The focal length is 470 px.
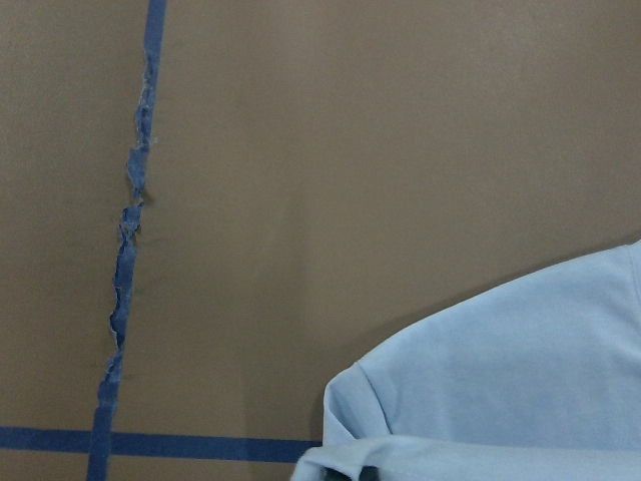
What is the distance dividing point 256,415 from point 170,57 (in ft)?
0.639

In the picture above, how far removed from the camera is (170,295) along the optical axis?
232 millimetres

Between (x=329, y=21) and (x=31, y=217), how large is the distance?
19.1 centimetres

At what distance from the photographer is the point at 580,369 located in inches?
8.81

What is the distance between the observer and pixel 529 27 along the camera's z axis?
26.3cm

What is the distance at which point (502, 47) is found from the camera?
26.0cm

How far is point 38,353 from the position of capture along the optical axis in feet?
0.742

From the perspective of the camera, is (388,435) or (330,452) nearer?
(330,452)

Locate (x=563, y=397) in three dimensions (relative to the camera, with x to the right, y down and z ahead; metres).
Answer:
(0.115, 0.073, 0.222)

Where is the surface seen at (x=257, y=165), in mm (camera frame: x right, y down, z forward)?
(-33, -41, 245)

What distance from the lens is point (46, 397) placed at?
22.2 cm

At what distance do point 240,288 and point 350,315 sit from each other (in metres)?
0.056

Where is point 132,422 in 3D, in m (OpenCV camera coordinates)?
(-0.089, 0.085, 0.220)

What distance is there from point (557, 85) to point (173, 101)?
0.688 ft

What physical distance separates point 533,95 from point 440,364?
15.4 cm

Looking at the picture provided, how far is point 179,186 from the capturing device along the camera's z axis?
24.3 centimetres

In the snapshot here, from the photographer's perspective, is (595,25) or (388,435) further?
(595,25)

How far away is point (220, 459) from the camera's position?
217 millimetres

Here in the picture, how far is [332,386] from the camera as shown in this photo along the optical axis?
0.720 feet

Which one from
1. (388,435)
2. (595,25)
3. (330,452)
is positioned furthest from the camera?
(595,25)

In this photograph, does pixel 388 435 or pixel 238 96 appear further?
pixel 238 96

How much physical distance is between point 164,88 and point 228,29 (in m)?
0.049

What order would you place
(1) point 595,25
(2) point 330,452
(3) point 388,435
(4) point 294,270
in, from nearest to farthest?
(2) point 330,452, (3) point 388,435, (4) point 294,270, (1) point 595,25
